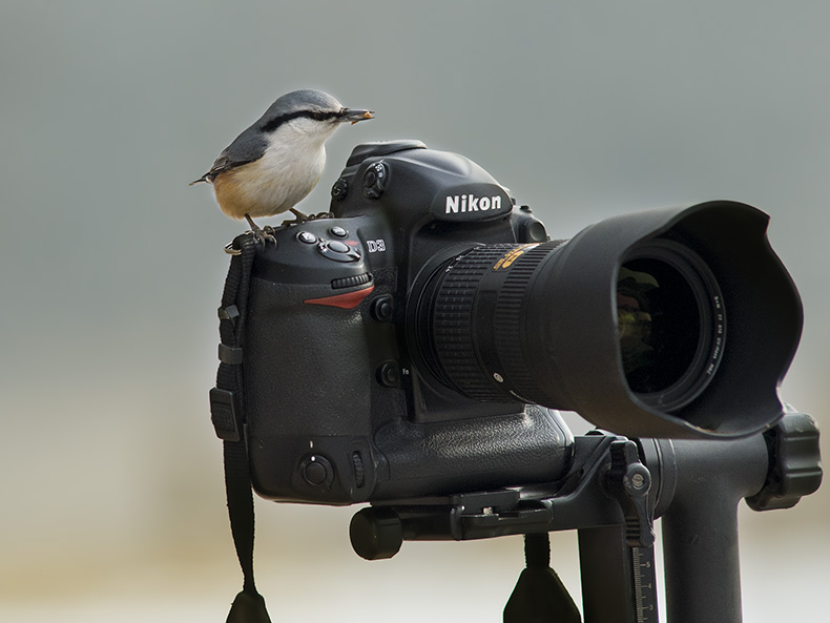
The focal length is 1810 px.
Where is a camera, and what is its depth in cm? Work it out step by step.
Position in the image: (496, 334)
Endpoints: (242, 351), (802, 312)
Size in pixels = sqrt((802 - 242)^2 + (351 - 312)^2) = 561 px
Actual size ≈ 25.1 cm
Distance = focal length * actual size / size in pixels = 1810 * 25.1 / 561 = 81.0 cm
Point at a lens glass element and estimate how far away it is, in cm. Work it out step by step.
Position in the image: (668, 324)
Endpoints: (664, 244), (672, 406)
Size in pixels = sqrt((672 - 664)^2 + (406 - 244)^2) = 162 px
Actual size ≈ 6.8 cm
Distance = focal length * actual size / size in pixels = 1810 * 6.8 / 162 = 76.0 cm
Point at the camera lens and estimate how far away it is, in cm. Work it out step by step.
Position in the image: (616, 325)
Endpoints: (409, 328), (800, 322)
Size in pixels = sqrt((800 - 409)^2 + (328 - 322)^2) = 391 px
Actual size ≈ 16.3 cm
Distance = focal length * actual size / size in pixels = 1810 * 16.3 / 391 = 75.5 cm
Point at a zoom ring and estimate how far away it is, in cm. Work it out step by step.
Position in the image: (517, 323)
Endpoints: (512, 393), (530, 249)
Size in pixels = sqrt((530 - 512)^2 + (393 - 249)^2) = 145 px
Actual size ≈ 6.2 cm
Distance = focal length * actual size / size in pixels = 1810 * 6.2 / 145 = 77.4 cm
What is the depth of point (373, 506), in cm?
80.9
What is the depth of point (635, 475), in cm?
80.3
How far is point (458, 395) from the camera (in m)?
0.831
